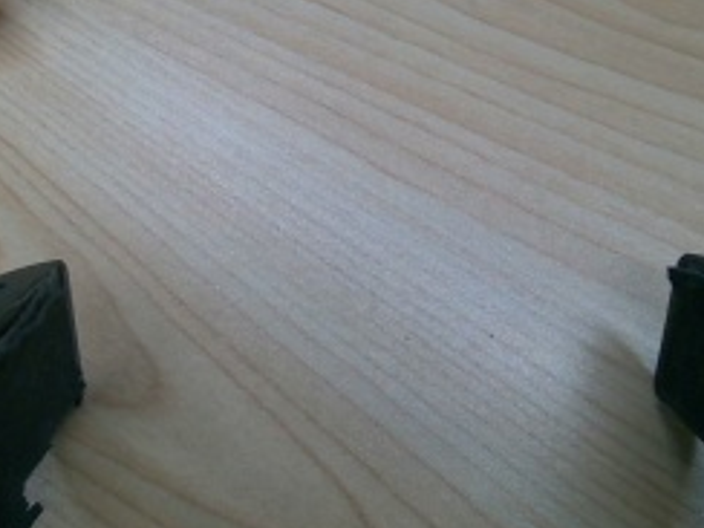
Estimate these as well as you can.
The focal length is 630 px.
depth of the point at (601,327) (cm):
11
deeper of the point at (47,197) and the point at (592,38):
point at (592,38)
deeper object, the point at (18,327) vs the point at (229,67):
point at (229,67)
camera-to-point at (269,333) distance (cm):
10
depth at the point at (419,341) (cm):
10
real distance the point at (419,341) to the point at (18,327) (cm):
6
